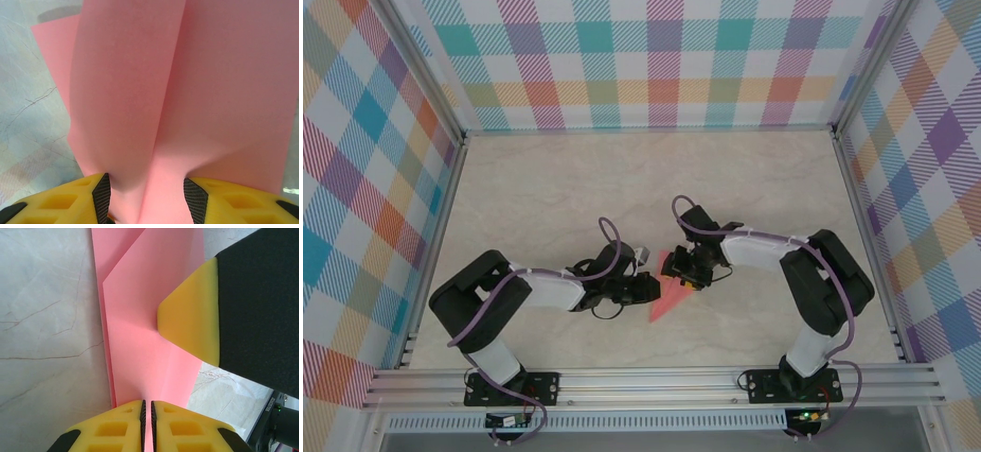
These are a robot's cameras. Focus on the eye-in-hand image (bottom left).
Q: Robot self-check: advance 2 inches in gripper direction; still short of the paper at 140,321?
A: No.
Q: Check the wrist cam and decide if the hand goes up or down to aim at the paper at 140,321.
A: up
